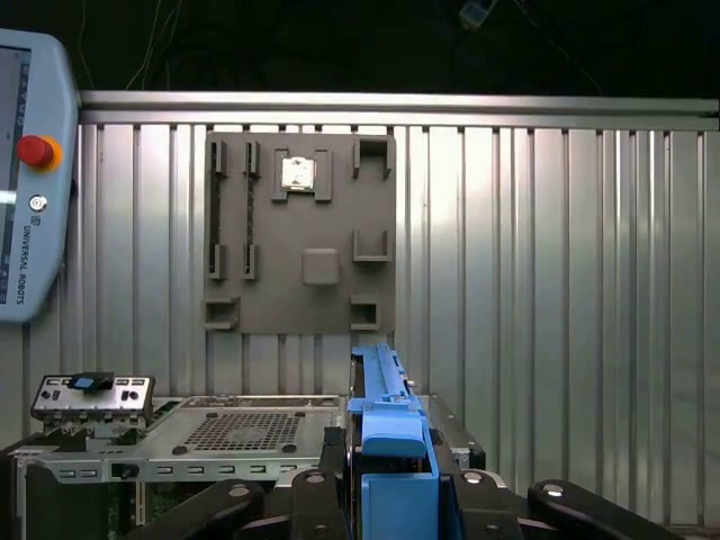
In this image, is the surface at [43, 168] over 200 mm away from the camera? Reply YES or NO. YES
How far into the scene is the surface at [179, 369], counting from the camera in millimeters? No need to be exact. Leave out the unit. 488
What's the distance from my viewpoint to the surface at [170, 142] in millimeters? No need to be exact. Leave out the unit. 488
